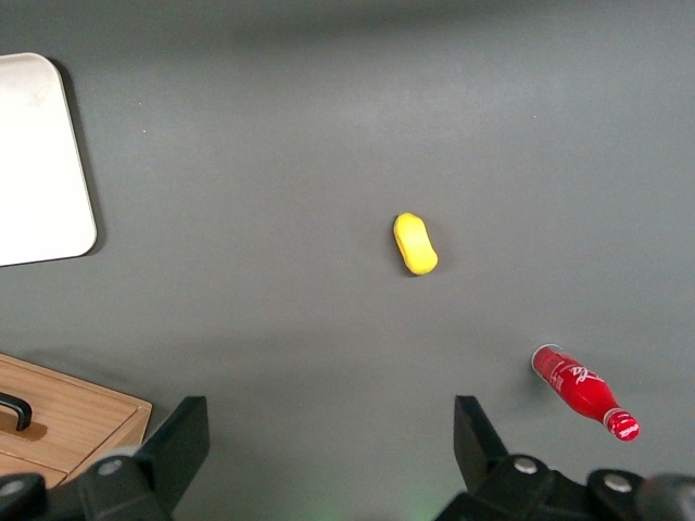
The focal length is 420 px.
Query: Can you tell how far the yellow lemon at pixel (415, 244) is from the camera?
Result: About 54.1 cm
Query: Guess how far the wooden two-drawer cabinet at pixel (54, 424) is from the lens.
Result: About 50.4 cm
Query: How much distance separates the camera from the surface at (675, 488)?
Result: About 17.0 cm
Query: Is it more than 100 cm from the camera to the surface at (520, 317)? (Y/N)
Result: N
Query: What's the range from the camera to the surface at (254, 220)?
Result: About 57.9 cm
